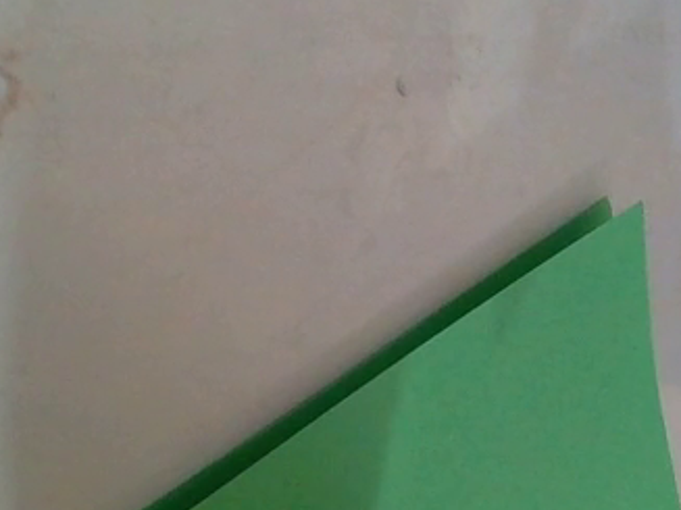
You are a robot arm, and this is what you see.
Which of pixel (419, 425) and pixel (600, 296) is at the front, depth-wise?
Pixel (419, 425), by the look of it.
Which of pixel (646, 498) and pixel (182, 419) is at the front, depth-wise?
Pixel (182, 419), by the look of it.
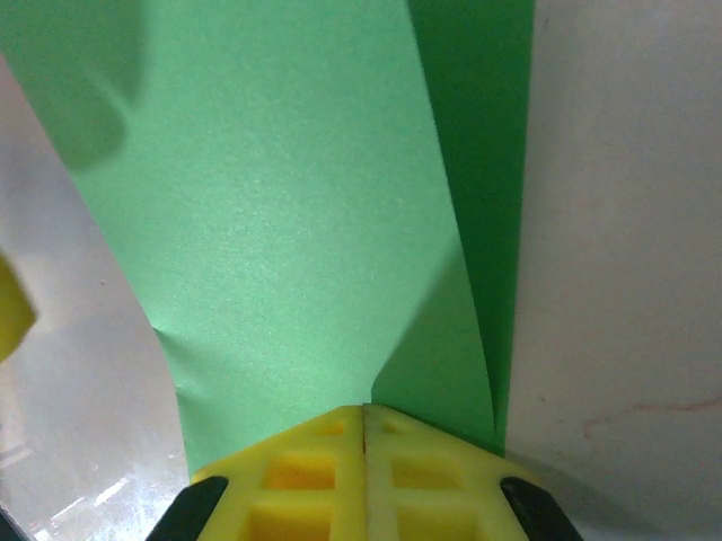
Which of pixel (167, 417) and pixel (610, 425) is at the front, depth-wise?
Pixel (610, 425), by the look of it.
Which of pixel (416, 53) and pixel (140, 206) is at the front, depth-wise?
Pixel (416, 53), by the look of it.
